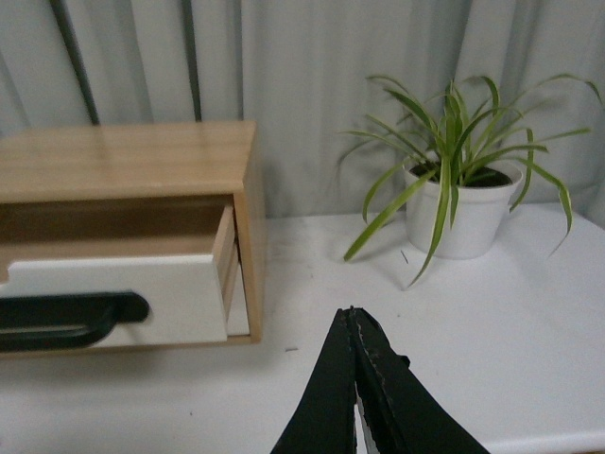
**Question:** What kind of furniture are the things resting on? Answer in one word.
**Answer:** Table

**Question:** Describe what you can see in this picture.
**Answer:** A dark gripper reaches over a white surface that holds a wooden cabinet with an open white-fronted drawer and a green plant in a white pot, with pale curtains behind.

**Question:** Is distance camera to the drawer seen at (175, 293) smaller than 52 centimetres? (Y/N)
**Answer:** Y

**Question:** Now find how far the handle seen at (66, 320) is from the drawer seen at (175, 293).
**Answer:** 7.5 centimetres

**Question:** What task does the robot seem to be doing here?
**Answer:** Opening or closing a drawer

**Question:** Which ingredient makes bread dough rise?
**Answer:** Yeast

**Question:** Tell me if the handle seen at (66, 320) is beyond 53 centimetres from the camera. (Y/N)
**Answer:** N

